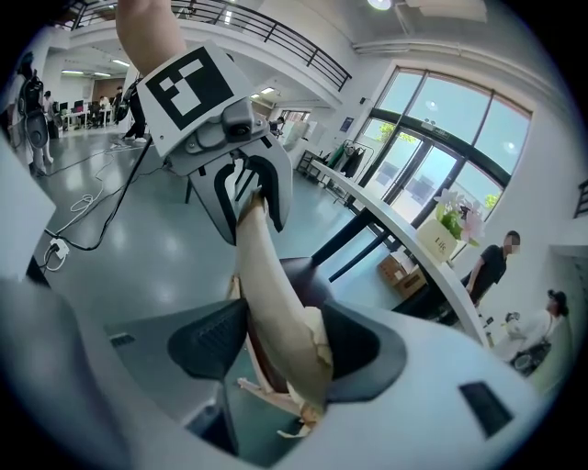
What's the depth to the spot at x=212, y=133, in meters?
0.094m
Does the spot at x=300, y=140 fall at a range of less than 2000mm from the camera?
No
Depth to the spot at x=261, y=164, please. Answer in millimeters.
138mm
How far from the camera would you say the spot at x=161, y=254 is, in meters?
0.655m
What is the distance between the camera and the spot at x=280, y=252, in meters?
1.154m
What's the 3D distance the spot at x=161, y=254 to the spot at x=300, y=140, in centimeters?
435.1cm
